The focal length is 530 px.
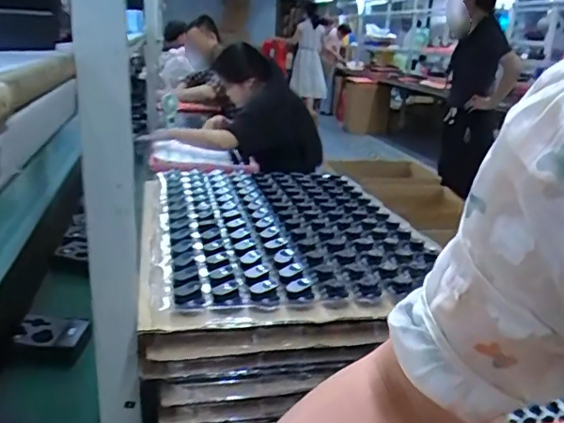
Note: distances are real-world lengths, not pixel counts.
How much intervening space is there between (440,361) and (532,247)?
0.10 meters

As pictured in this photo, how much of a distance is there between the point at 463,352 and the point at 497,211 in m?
0.09

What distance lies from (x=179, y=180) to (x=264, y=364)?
0.48m

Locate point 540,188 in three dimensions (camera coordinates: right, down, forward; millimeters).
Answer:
(121, -11, 246)

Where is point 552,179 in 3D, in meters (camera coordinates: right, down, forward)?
(0.123, -0.015, 0.240)

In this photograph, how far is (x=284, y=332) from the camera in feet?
1.66

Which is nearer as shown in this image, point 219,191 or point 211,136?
point 219,191

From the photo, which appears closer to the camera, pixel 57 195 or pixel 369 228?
pixel 369 228

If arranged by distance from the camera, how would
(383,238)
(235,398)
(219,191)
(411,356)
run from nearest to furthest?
(411,356) → (235,398) → (383,238) → (219,191)

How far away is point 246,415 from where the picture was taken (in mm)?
524

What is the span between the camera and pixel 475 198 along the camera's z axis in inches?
11.41

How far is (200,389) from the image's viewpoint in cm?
50.6

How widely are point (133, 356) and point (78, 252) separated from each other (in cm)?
70.5

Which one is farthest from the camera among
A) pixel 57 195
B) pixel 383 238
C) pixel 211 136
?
pixel 211 136

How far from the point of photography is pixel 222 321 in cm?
49.1

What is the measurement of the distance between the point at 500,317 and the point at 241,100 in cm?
203.4

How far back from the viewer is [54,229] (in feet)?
4.15

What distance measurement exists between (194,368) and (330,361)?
135 millimetres

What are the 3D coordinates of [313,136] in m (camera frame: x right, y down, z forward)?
(0.172, -0.409, 2.891)

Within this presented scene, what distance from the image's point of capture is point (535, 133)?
9.81 inches

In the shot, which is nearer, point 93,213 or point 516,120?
point 516,120

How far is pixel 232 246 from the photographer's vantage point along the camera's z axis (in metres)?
0.63

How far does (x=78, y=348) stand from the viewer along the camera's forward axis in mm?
823
